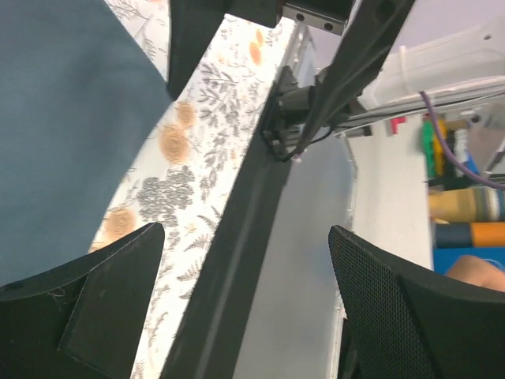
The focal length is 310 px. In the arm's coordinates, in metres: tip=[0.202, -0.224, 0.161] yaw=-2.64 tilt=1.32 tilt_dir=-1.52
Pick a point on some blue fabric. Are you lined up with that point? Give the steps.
Blue fabric: pixel (84, 98)
Going straight down, the gripper lands at: (89, 234)
Error right in the picture ~ -0.015 m
Error up in the picture ~ 0.094 m
Picture right, in the arm's axes = (cos(yaw), sin(yaw)) = (cos(-2.64), sin(-2.64)) = (-0.877, -0.481)
Picture up, in the arm's axes = (-sin(yaw), cos(yaw)) = (0.481, -0.877)
Move = error right * picture right + error up * picture up = -0.015 * (-0.877, -0.481) + 0.094 * (0.481, -0.877) = (0.058, -0.075) m
Target = tip + move = (0.202, -0.224) + (0.058, -0.075) = (0.260, -0.299) m
Length of the move = sqrt(0.058**2 + (-0.075)**2) = 0.095 m
Lined up (within 0.02 m)? 0.095 >= 0.02, so no
